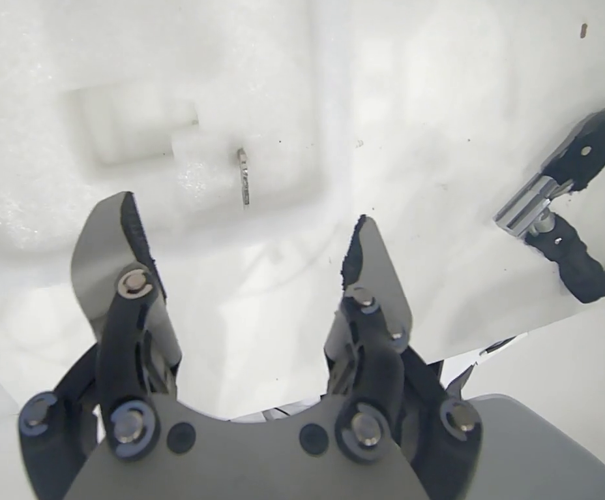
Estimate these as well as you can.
Using depth, how far is the white foam tray near <46, 63> from the small metal key near <243, 177> (centimeters)? -> 11.3
Would the white foam tray near <46, 63> be farther from the viewpoint than the small metal key near <243, 177>? Answer yes or no. -> no
Looking at this photo, what's the depth of the point at <12, 443> (centimeters)? -> 113.8
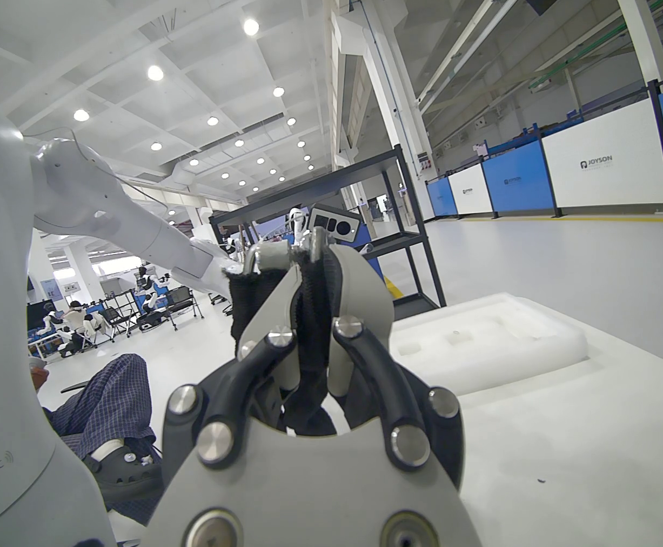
Using depth, how far is the foam tray near <488, 338> from the point at <453, 280> (centimeters)? -> 234.0
Would the foam tray near <488, 338> be farther from the viewpoint than the point at <453, 284>? Answer yes or no. -> no
Looking at this photo, what's the depth of the point at <453, 280> (centimeters)? -> 259.3
